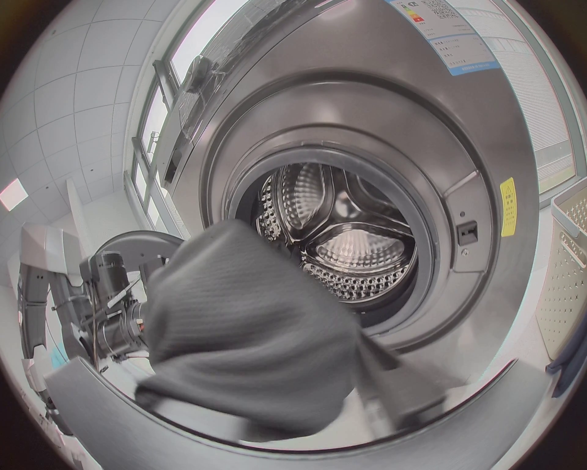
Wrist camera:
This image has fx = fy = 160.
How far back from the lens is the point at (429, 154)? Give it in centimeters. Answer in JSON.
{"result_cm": 10.1}

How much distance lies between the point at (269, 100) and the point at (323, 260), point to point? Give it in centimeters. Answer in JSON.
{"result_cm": 51.0}

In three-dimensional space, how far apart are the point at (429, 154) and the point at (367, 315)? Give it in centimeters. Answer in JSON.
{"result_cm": 26.6}

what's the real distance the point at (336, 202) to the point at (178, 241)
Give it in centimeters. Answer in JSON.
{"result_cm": 41.6}

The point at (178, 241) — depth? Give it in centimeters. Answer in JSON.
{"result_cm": 29.0}

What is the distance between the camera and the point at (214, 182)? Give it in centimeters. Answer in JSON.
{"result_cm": 24.4}

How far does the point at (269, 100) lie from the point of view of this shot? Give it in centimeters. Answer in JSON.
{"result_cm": 14.1}

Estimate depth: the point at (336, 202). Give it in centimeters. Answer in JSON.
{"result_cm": 45.2}

